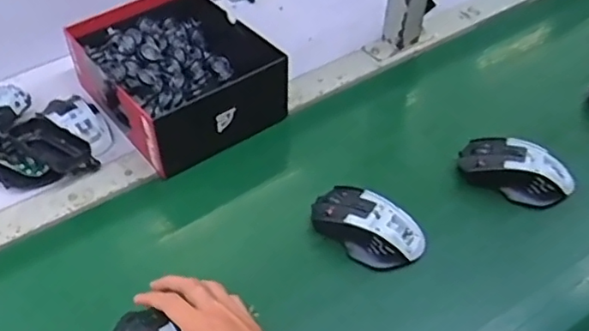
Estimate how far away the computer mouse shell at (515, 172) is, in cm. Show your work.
Opposite edges: (465, 145), (570, 194)
Real span ~ 12.6 cm
Apparent span = sqrt((570 - 465)**2 + (194 - 145)**2) = 116 px
Focal length ~ 580 px
Distance from the camera = focal length * real span / apparent span = 580 * 12.6 / 116 = 63.0 cm
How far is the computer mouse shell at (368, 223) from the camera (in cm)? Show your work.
Opposite edges: (322, 195), (415, 261)
Real span ~ 11.6 cm
Apparent span = sqrt((415 - 322)**2 + (261 - 195)**2) = 114 px
Distance from the camera = focal length * real span / apparent span = 580 * 11.6 / 114 = 59.0 cm
